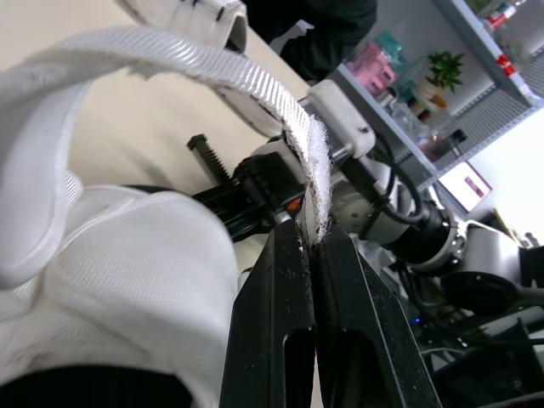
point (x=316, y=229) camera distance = 8 centimetres.
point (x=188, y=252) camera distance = 14 centimetres.
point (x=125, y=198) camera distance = 15 centimetres.
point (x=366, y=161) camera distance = 19 centimetres.
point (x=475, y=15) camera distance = 130 centimetres.
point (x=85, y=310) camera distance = 10 centimetres.
